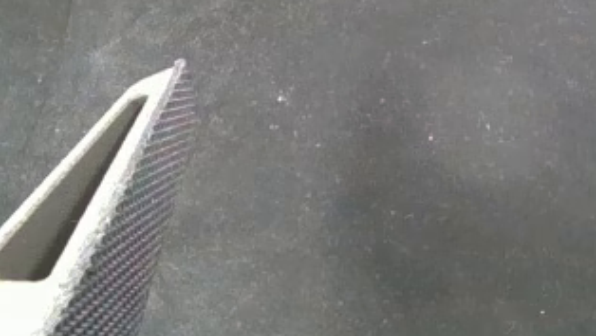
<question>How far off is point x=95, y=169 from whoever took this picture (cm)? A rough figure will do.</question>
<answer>The depth is 11 cm.</answer>
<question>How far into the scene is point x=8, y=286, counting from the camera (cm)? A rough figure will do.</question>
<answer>That's 9 cm.</answer>
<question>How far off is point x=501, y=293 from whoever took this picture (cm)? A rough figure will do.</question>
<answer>I'd estimate 19 cm.</answer>
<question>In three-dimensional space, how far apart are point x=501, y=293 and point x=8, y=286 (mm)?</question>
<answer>roughly 148 mm</answer>
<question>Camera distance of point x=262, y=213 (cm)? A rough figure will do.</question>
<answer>The depth is 20 cm.</answer>
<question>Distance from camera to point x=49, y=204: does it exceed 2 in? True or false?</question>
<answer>True.</answer>
